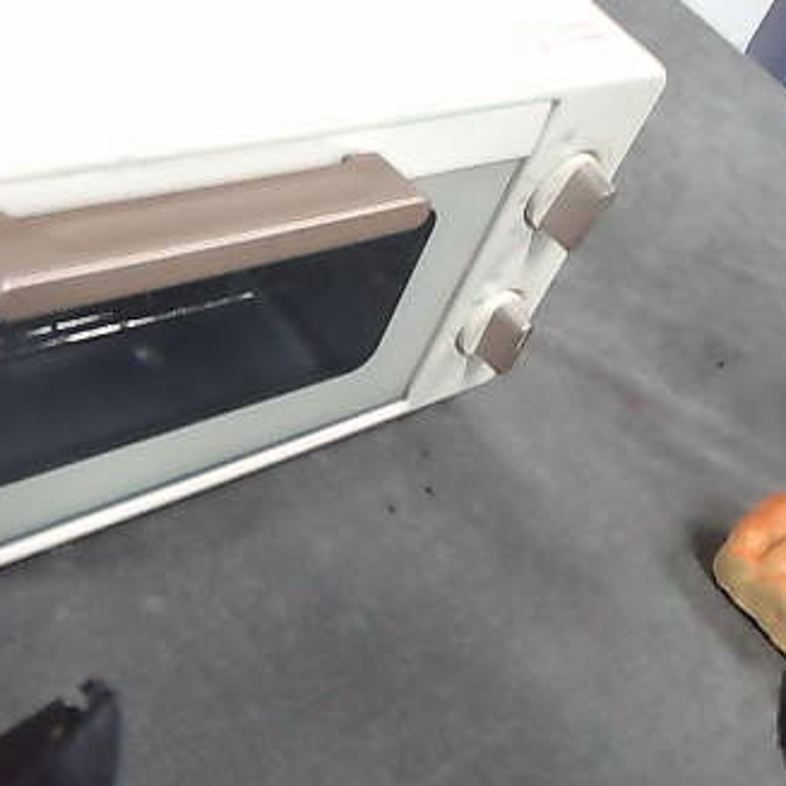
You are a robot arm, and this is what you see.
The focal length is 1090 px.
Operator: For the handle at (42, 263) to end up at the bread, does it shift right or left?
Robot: right
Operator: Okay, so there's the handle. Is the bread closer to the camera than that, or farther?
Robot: farther
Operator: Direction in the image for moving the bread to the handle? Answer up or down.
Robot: up
